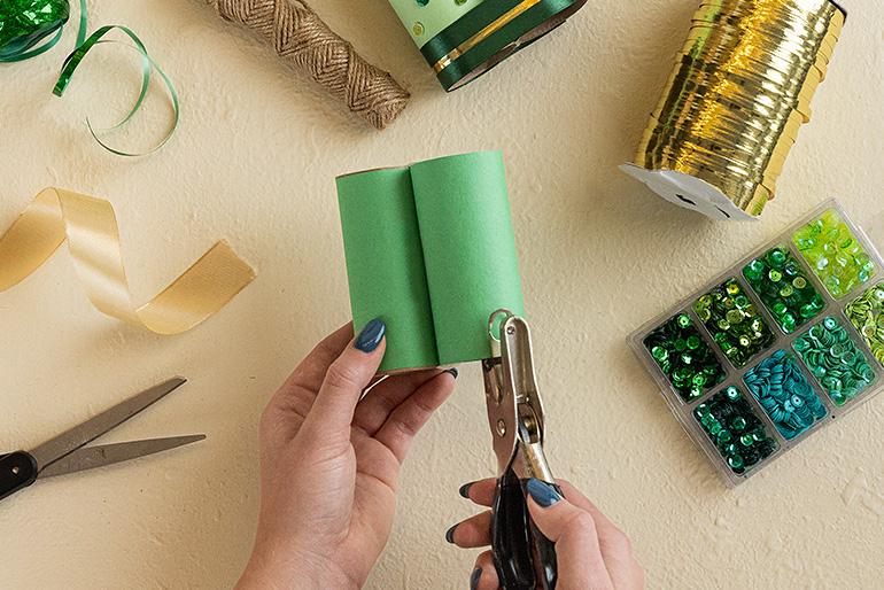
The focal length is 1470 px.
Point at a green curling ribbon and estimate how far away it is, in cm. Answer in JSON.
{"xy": [141, 95], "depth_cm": 82.8}
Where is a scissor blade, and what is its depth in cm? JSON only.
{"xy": [114, 453], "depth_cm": 80.3}
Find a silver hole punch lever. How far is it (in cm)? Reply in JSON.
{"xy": [517, 455], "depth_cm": 69.0}
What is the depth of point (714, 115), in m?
0.751
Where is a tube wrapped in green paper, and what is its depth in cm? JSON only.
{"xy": [432, 255], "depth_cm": 70.0}
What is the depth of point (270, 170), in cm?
82.0
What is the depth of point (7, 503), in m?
0.813
